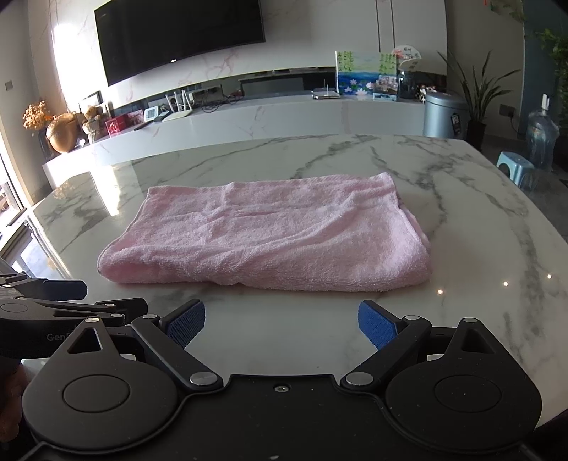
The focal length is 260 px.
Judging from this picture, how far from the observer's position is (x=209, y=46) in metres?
1.140

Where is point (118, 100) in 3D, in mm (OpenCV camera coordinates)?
(-1193, -975, 1390)

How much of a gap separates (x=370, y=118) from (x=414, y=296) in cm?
129.0

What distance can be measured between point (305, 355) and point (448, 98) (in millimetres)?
1304

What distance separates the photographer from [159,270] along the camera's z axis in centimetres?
22.1

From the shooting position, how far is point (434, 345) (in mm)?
76

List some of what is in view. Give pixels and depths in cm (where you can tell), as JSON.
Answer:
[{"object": "small blue stool", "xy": [515, 170]}, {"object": "grey bin", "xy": [446, 115], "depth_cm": 95.1}, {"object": "water bottle", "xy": [541, 132]}, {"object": "white counter", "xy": [249, 116], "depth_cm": 131.6}]

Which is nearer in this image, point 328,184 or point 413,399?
point 413,399

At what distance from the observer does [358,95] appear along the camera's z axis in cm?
129.2

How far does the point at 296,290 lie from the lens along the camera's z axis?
0.705 ft

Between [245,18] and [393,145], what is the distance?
48.73 inches

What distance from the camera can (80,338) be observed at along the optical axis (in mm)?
63

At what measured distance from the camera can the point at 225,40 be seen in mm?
1117

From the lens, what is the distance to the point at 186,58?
3.880ft

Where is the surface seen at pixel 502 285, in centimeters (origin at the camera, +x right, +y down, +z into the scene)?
(20.8, 4.7, 18.5)

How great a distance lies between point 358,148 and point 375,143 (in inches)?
1.84

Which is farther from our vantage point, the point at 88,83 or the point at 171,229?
the point at 88,83

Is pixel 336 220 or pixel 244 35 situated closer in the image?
pixel 336 220
